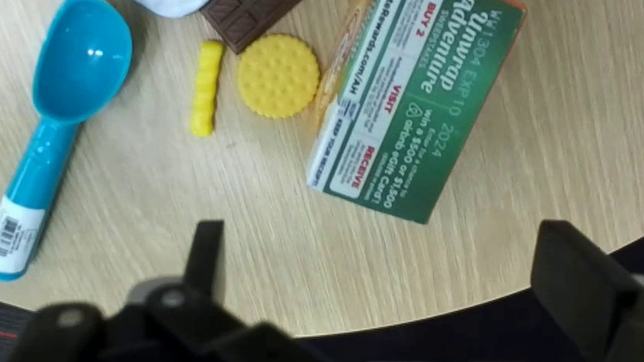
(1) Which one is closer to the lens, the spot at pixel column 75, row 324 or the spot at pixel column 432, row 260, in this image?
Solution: the spot at pixel column 75, row 324
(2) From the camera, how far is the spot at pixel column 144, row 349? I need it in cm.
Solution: 10.9cm
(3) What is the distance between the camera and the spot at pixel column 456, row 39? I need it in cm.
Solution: 20.9cm
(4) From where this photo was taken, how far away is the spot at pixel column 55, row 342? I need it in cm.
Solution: 9.7cm
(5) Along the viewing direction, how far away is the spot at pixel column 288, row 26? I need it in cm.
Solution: 32.0cm
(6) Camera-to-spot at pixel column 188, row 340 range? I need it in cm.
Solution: 10.1cm
